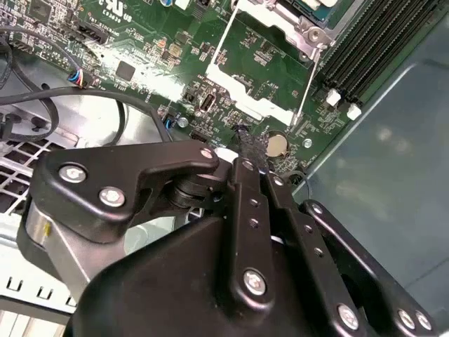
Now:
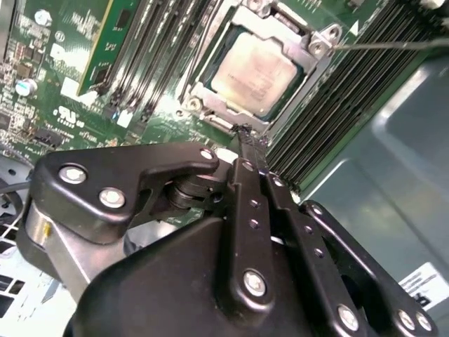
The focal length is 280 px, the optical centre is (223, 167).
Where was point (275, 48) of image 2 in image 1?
out of view
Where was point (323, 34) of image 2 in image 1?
out of view
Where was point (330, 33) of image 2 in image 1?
out of view
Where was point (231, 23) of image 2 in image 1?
out of view
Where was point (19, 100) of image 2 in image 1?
out of view
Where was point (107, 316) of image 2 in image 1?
on the gripper
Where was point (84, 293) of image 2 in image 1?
on the gripper
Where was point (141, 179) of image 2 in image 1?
on the gripper
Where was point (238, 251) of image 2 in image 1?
on the gripper
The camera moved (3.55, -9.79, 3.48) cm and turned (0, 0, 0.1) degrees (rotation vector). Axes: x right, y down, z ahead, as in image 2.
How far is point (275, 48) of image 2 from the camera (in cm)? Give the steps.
Match in image 1: out of view, so can't triangulate
Depth by eye ≈ 16.5 cm
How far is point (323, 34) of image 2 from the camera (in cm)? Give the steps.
Match in image 1: out of view, so can't triangulate
Depth by eye ≈ 16.7 cm
